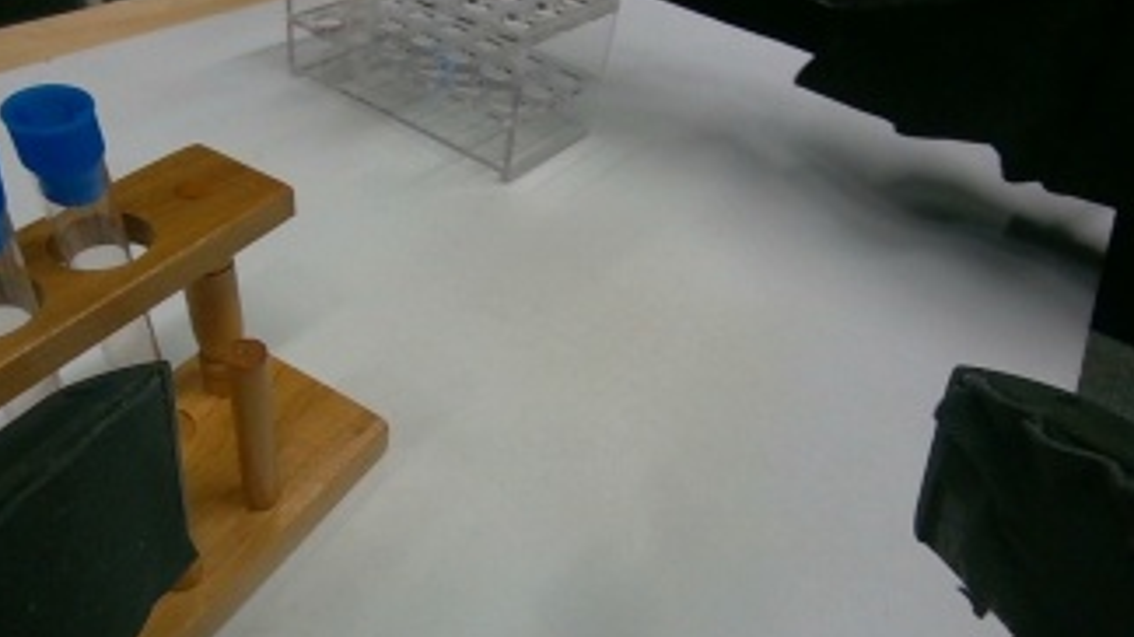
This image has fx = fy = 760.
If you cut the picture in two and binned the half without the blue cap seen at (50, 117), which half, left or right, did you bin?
Right
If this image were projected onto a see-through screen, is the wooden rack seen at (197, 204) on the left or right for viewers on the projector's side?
Left
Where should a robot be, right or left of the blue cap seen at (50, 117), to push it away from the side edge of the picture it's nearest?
Left
